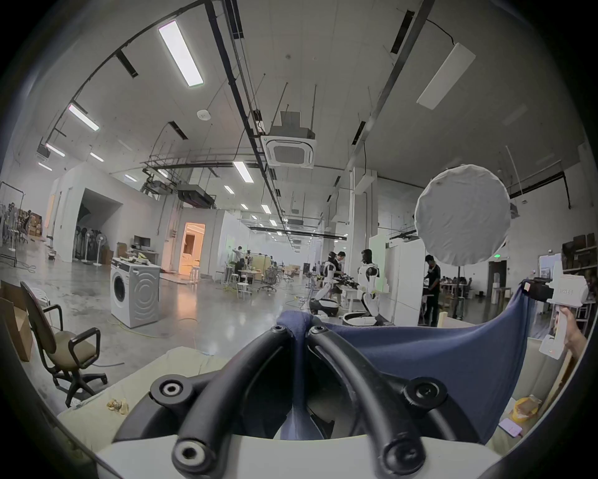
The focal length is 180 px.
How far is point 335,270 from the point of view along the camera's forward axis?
411.0cm

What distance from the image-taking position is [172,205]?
602.3cm

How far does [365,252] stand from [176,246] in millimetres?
7027

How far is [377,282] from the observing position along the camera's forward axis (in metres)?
3.794

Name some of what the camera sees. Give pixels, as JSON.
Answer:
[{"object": "shirt", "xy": [436, 363]}, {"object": "washing machine", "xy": [134, 288]}, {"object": "office chair", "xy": [61, 346]}]

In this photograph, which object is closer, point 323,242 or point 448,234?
point 448,234

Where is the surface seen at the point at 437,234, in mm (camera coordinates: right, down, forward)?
(1066, -48, 1100)

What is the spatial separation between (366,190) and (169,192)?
26.075ft

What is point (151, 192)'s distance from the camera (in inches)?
213.23

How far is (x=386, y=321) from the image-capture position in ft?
11.527

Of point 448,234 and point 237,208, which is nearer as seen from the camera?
point 448,234

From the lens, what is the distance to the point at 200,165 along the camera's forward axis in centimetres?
461.3

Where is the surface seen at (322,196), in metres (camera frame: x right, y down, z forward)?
(1.051, -2.003, 7.883)

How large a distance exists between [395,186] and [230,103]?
6825 millimetres

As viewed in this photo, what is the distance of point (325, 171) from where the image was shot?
22.605ft

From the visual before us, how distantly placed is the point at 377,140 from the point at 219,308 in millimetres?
6305

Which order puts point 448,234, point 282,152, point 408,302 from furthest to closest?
point 282,152 > point 408,302 > point 448,234

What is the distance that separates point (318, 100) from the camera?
3620mm
